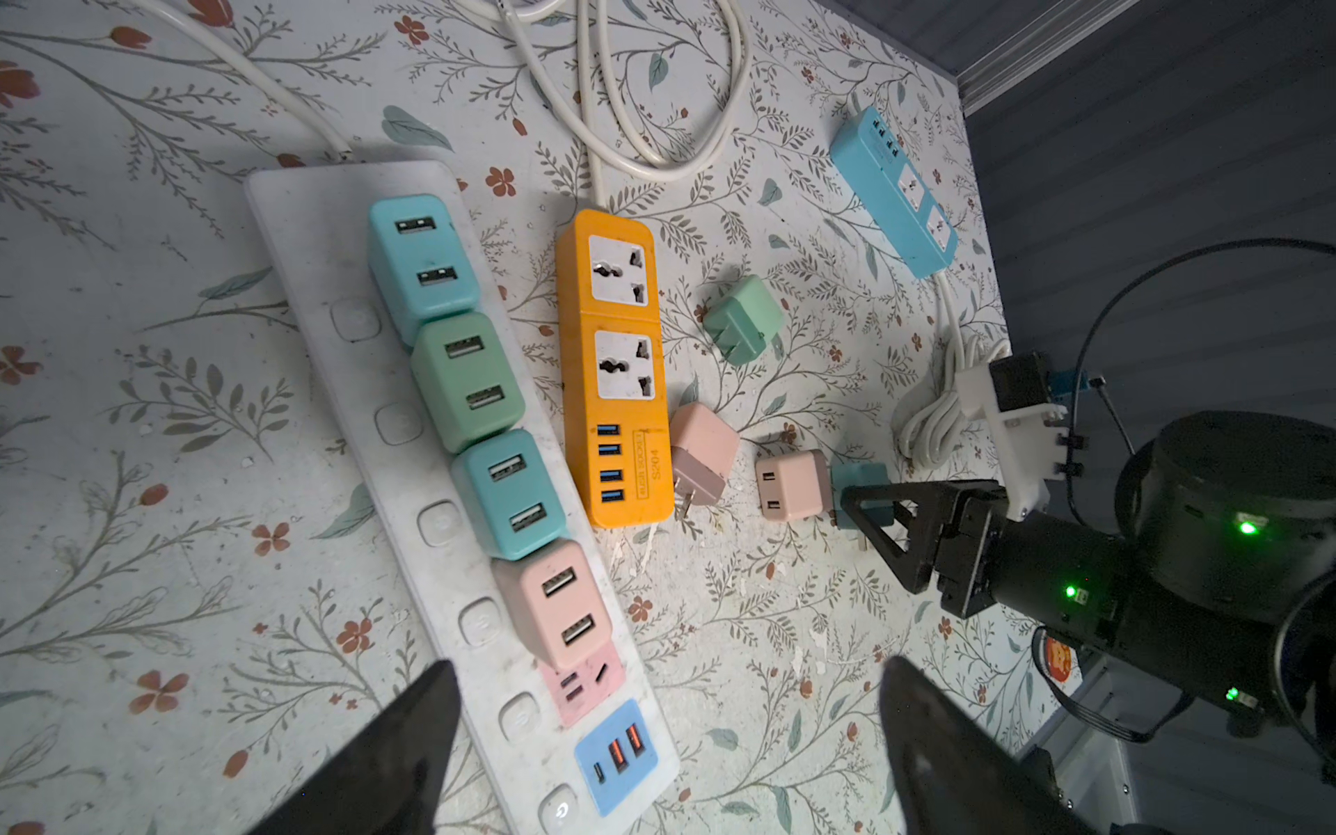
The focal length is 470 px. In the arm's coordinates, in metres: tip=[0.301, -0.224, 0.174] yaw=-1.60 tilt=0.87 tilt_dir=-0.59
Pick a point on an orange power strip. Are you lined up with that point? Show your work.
Orange power strip: pixel (619, 459)
Going straight down, the gripper lands at: (539, 620)
Error right in the image ≈ 0.051 m
Error up in the image ≈ 0.063 m
Image right, in the arm's axes = (cos(yaw), sin(yaw)) = (cos(-1.60), sin(-1.60)) = (-0.029, -1.000)
Image up, in the arm's axes = (-sin(yaw), cos(yaw)) = (1.000, -0.029)
Move = error right · image right + error up · image up = 0.051 · (-0.029, -1.000) + 0.063 · (1.000, -0.029) = (0.062, -0.053) m
New position = tip + move = (0.301, -0.224) + (0.062, -0.053) = (0.363, -0.277) m
Length of the move = √(0.062² + (-0.053)²) = 0.082 m
Lined up (within 0.02 m)? 0.082 ≥ 0.02, so no
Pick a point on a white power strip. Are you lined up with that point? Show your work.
White power strip: pixel (308, 204)
Going straight down, the gripper lands at: (539, 620)
Error right in the image ≈ -0.088 m
Error up in the image ≈ 0.145 m
Image right, in the arm's axes = (cos(yaw), sin(yaw)) = (cos(-1.60), sin(-1.60)) = (-0.029, -1.000)
Image up, in the arm's axes = (-sin(yaw), cos(yaw)) = (1.000, -0.029)
Move = error right · image right + error up · image up = -0.088 · (-0.029, -1.000) + 0.145 · (1.000, -0.029) = (0.148, 0.084) m
New position = tip + move = (0.301, -0.224) + (0.148, 0.084) = (0.449, -0.140) m
Length of the move = √(0.148² + 0.084²) = 0.170 m
Lined up (within 0.02 m)? 0.170 ≥ 0.02, so no
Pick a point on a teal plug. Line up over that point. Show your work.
Teal plug: pixel (744, 320)
Going straight down, the gripper lands at: (539, 620)
Error right in the image ≈ 0.140 m
Error up in the image ≈ 0.154 m
Image right, in the arm's axes = (cos(yaw), sin(yaw)) = (cos(-1.60), sin(-1.60)) = (-0.029, -1.000)
Image up, in the arm's axes = (-sin(yaw), cos(yaw)) = (1.000, -0.029)
Move = error right · image right + error up · image up = 0.140 · (-0.029, -1.000) + 0.154 · (1.000, -0.029) = (0.150, -0.144) m
New position = tip + move = (0.301, -0.224) + (0.150, -0.144) = (0.451, -0.368) m
Length of the move = √(0.150² + (-0.144)²) = 0.208 m
Lined up already (within 0.02 m)? 0.208 ≥ 0.02, so no
